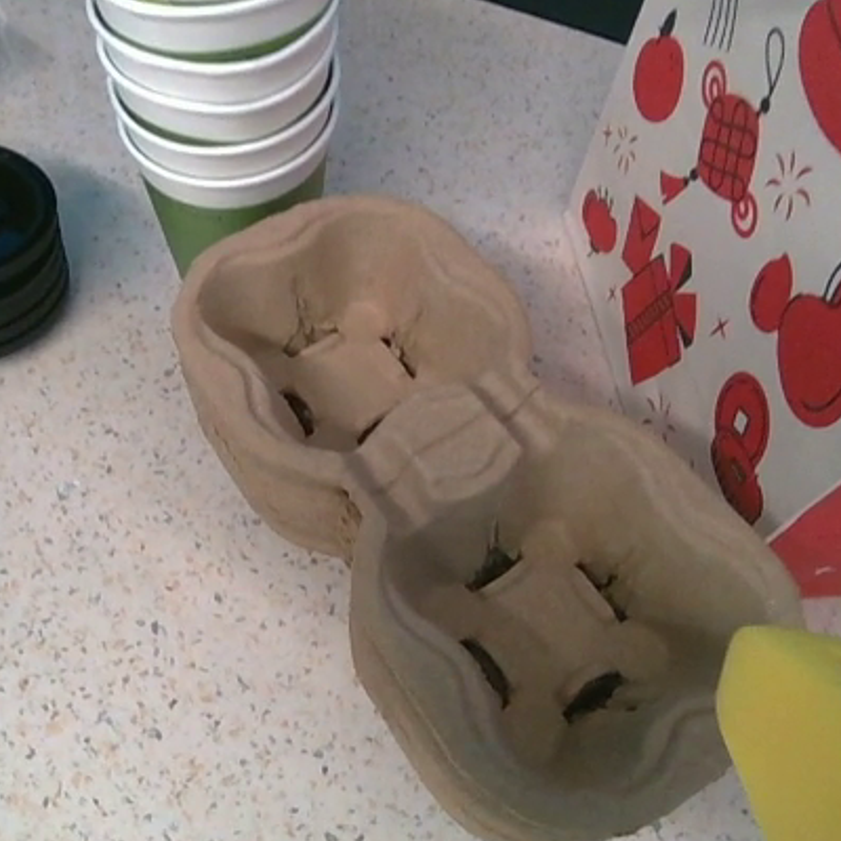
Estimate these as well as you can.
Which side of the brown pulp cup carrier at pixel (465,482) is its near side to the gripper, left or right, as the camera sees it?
left

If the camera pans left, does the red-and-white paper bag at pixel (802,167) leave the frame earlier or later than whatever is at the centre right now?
earlier

